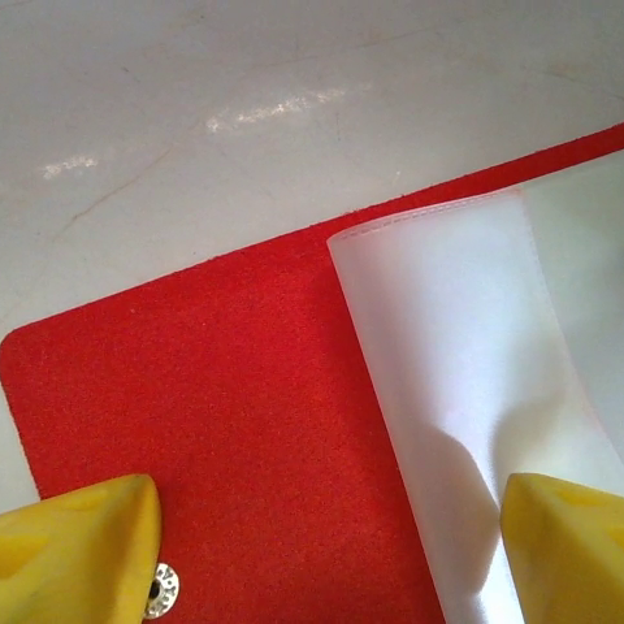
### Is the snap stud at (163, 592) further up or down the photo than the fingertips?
Down

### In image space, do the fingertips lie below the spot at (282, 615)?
No

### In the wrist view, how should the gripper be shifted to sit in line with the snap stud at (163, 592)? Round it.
Left: 3 cm; down: 2 cm

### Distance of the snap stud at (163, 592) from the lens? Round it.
Approximately 9 cm

